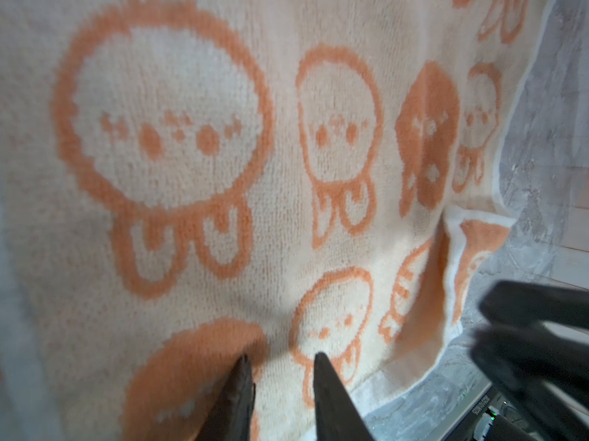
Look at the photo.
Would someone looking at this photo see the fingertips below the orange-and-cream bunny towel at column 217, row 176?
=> Yes.
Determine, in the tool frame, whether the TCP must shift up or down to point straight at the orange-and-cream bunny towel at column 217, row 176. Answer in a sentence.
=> For pointing at the orange-and-cream bunny towel at column 217, row 176, the required vertical shift in the end effector's frame is up.
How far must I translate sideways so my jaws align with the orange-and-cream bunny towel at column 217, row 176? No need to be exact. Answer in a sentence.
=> The off-center distance of the orange-and-cream bunny towel from the gripper centerline is 2 cm left.
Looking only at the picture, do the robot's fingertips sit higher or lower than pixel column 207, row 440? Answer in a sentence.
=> In the picture, the robot's fingertips appear higher than pixel column 207, row 440.
